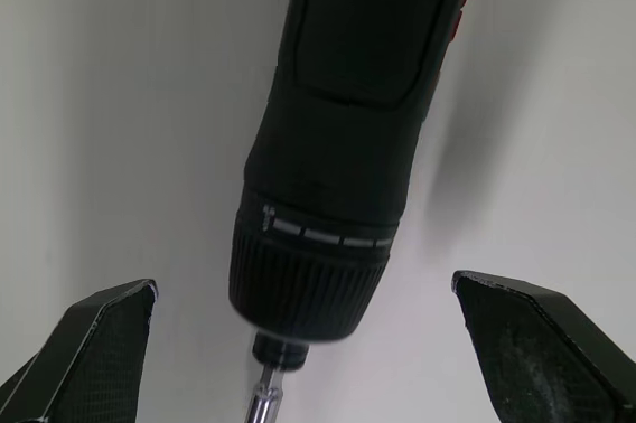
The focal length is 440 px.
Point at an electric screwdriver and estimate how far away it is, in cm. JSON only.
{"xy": [361, 56], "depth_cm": 9.2}
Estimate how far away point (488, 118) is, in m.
0.12
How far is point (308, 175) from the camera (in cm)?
10.0
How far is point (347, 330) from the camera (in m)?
0.11
